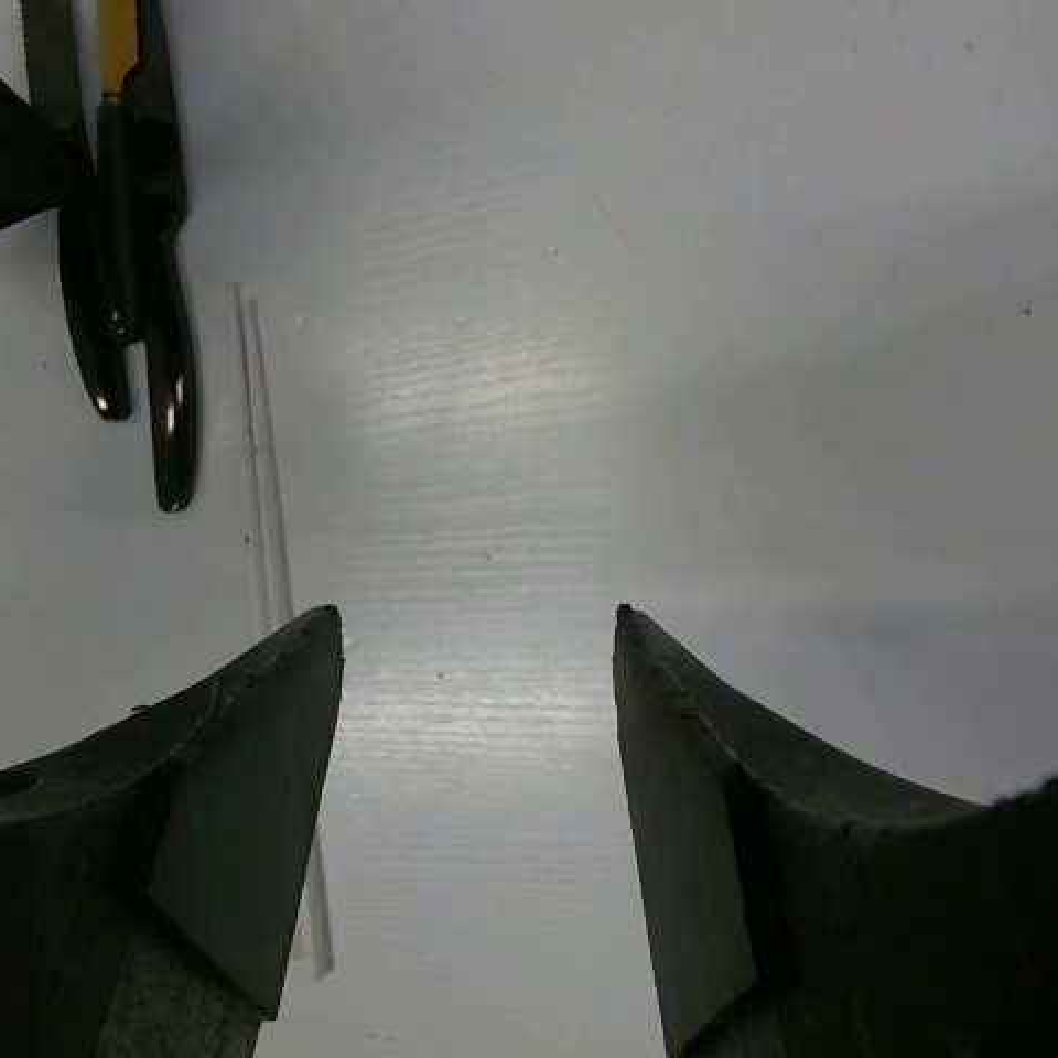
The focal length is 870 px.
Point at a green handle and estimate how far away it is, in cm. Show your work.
Pixel: (113, 120)
Edge pixels: (111, 97), (124, 344)
Size in the image = √((124 - 111)² + (344 - 97)²) = 247 px
Actual size ≈ 8.4 cm
Distance = focal length × actual size / size in the image = 870 × 8.4 / 247 = 29.6 cm
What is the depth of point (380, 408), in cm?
27.9
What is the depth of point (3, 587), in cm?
33.0
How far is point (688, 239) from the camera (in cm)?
24.8
